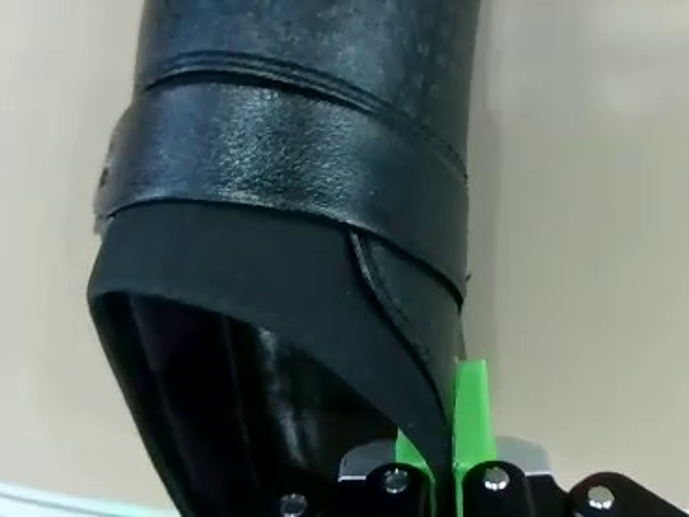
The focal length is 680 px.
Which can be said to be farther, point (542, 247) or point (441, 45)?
point (542, 247)

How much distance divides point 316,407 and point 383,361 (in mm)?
43

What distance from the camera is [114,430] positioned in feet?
0.863

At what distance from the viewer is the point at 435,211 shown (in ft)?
0.377

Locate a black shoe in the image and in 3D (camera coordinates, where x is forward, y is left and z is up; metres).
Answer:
(309, 109), at (0.105, 0.006, 0.023)

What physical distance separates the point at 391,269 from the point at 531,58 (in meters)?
0.107

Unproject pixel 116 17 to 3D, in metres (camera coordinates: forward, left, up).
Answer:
(0.203, 0.076, 0.076)

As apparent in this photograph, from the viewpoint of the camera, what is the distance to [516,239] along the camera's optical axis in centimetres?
20.5

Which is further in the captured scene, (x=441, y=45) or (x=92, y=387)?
(x=92, y=387)

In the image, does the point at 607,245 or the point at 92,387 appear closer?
the point at 607,245

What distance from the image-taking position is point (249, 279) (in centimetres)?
9.8

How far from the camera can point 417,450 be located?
11.1cm

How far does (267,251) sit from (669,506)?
2.87 inches

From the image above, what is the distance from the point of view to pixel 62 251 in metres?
0.237

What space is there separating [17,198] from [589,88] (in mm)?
202

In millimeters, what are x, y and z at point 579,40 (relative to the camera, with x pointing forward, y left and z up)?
(179, -67, 63)

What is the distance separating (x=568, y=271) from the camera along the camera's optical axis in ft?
0.673

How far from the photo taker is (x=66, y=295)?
0.244m
